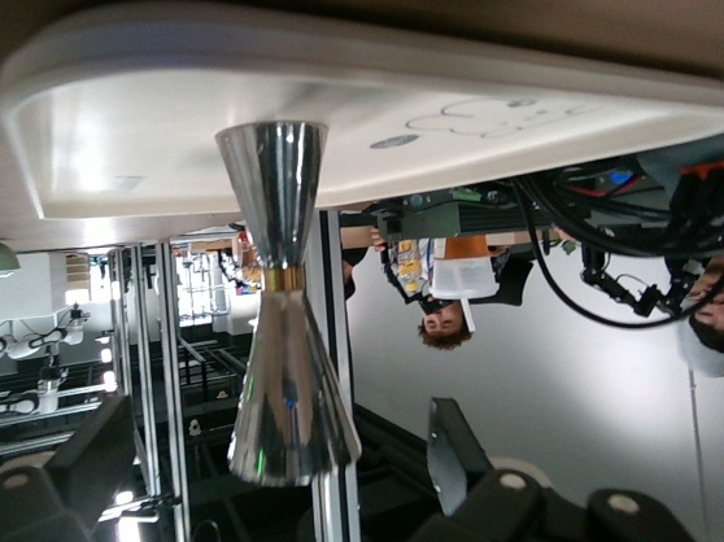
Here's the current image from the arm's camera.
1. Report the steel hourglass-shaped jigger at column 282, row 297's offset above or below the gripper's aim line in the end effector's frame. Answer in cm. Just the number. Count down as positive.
-4.0
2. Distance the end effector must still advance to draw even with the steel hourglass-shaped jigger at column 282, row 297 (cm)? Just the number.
1.4
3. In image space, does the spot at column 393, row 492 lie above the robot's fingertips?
no
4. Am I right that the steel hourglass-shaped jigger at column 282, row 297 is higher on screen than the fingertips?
yes
